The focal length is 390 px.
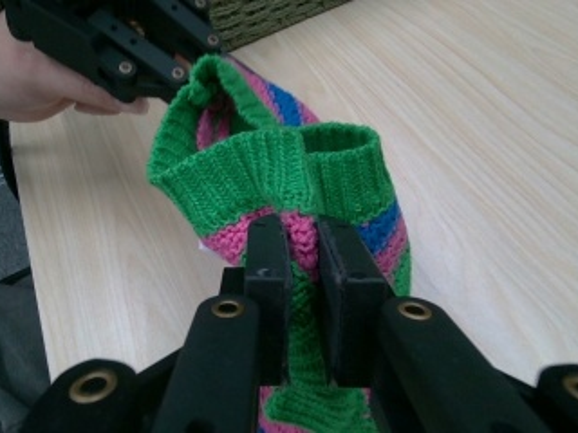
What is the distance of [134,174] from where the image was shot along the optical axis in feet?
0.983

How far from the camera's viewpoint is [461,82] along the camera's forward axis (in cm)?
31.8

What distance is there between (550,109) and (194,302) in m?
0.285

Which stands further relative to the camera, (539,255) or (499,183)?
(499,183)

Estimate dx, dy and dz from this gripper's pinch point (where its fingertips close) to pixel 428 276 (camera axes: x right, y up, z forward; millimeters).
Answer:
(82, -29, 126)

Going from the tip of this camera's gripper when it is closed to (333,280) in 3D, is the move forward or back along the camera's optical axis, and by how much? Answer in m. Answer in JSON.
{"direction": "back", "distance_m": 0.034}

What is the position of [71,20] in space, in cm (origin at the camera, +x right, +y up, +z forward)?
(-9.1, 8.2, 15.6)

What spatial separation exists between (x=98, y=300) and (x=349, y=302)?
0.224m

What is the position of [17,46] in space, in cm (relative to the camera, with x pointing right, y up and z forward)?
(-12.9, 8.1, 17.6)

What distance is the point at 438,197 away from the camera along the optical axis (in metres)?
0.266

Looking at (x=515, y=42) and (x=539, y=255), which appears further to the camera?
(x=515, y=42)

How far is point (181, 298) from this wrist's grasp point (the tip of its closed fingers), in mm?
155

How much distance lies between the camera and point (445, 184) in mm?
271

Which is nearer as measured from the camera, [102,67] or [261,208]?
[261,208]

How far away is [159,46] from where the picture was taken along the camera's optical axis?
19.7 cm

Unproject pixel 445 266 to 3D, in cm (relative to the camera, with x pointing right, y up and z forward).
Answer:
(9.2, -3.0, 24.2)

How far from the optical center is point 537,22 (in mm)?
346

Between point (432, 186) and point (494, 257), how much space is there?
0.058 m

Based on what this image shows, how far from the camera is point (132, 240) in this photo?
10.58 inches

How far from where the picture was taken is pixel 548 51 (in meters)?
0.327

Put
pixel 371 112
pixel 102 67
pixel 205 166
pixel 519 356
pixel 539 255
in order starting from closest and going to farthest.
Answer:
pixel 205 166
pixel 102 67
pixel 519 356
pixel 539 255
pixel 371 112

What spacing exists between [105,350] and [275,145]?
19.5cm

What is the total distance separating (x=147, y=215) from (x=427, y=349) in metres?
0.253

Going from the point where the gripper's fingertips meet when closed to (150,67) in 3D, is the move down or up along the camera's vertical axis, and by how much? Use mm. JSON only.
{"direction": "up", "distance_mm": 70}

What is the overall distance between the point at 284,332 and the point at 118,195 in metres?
0.255

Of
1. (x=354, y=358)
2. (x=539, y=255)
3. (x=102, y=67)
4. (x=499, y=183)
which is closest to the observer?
(x=354, y=358)

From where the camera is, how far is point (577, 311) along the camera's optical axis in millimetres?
223
